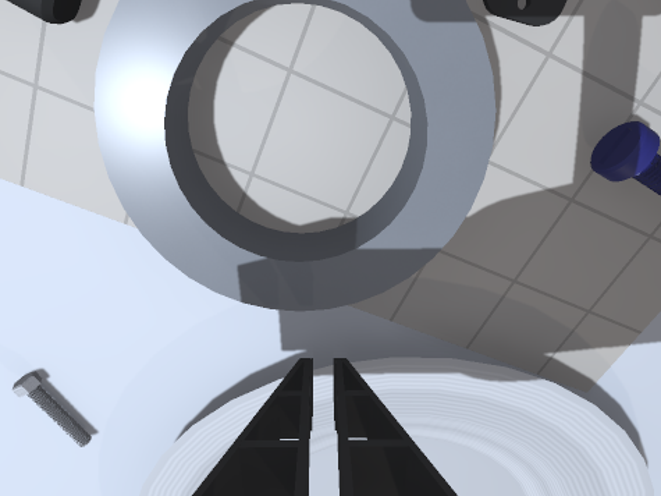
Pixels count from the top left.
**Question:** Can you tell me whether point [597, 229] or the plate at [480, 442] is closer to the camera?
**Answer:** point [597, 229]

**Question:** Can you tell me whether point [292, 347] or point [137, 234] is closer to the camera?
**Answer:** point [137, 234]

**Question:** Can you tell me whether point [400, 170] or the bolt at [50, 406] is closer to the camera?
**Answer:** point [400, 170]

**Question:** please estimate depth for point [205, 457]
(Unit: cm) A rough figure will do. Leave out the unit.
**Answer:** 19

**Question:** If I'm looking through this camera, how far away is point [99, 280]? (Unit: cm) A rough figure will do. Leave out the unit.
**Answer:** 17

